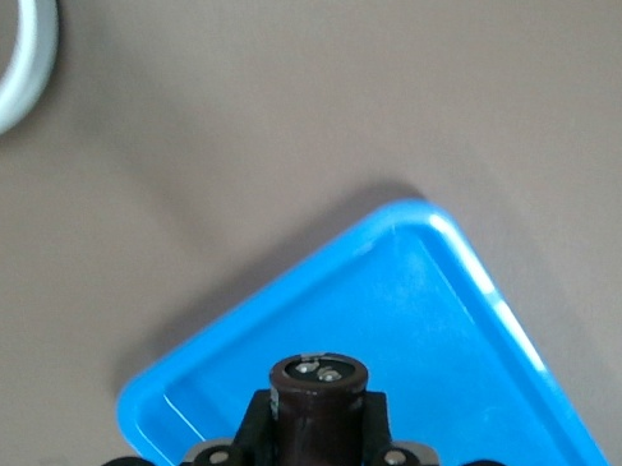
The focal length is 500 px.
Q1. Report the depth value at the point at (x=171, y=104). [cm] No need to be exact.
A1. 32

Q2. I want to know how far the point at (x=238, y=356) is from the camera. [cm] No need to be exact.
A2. 35

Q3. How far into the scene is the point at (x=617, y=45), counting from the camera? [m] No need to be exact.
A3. 0.30

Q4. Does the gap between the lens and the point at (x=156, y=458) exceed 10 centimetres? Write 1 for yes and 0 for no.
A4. 1

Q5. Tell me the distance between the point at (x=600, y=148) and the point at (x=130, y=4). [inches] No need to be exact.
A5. 12

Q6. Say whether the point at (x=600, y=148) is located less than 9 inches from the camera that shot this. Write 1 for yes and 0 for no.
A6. 0

